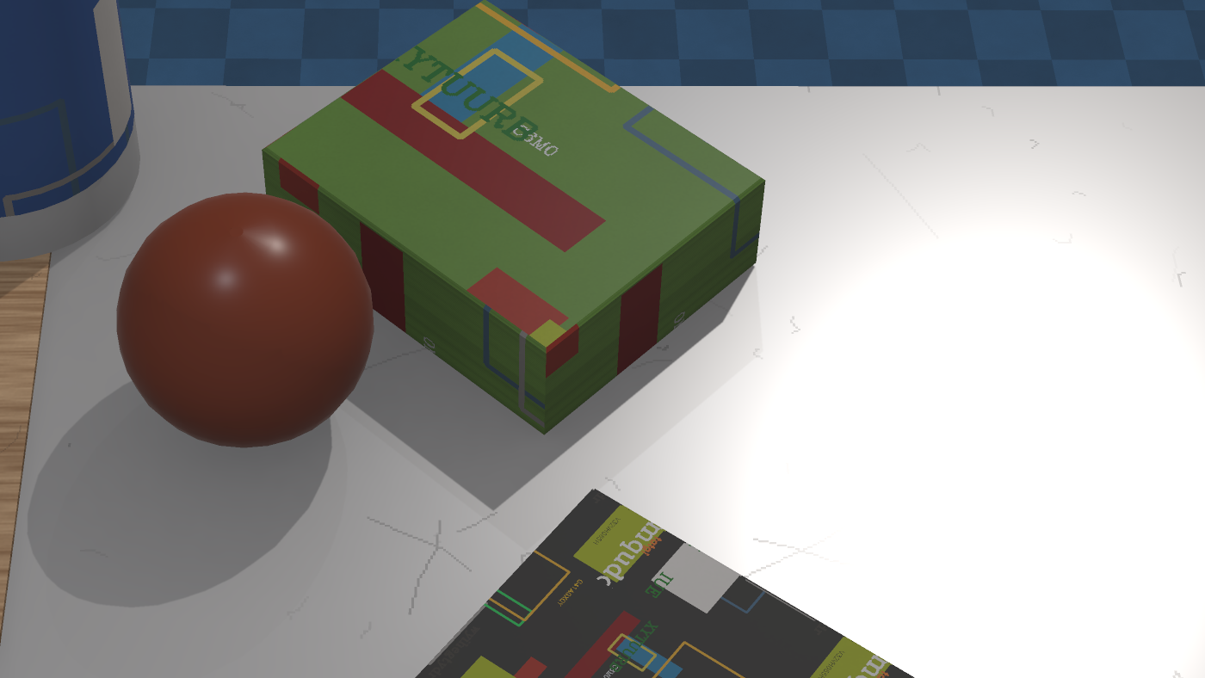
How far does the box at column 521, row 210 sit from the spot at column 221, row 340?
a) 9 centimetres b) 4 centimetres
a

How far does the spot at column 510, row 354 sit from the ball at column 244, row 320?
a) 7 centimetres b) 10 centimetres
a

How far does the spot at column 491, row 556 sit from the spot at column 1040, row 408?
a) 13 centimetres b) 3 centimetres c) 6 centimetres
a

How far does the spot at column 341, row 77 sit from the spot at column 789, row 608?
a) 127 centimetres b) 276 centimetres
a

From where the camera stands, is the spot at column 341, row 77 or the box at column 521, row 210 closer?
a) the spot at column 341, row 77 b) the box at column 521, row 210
b

